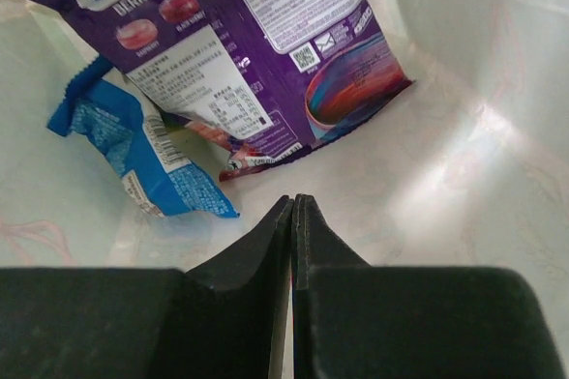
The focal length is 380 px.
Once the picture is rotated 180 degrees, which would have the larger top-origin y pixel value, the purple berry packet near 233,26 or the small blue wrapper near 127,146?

the purple berry packet

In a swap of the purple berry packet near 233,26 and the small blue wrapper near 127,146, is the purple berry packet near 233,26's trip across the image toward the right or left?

left

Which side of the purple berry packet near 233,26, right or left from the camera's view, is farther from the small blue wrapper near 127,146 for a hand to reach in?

right

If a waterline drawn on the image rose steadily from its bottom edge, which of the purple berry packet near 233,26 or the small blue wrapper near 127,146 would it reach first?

the small blue wrapper

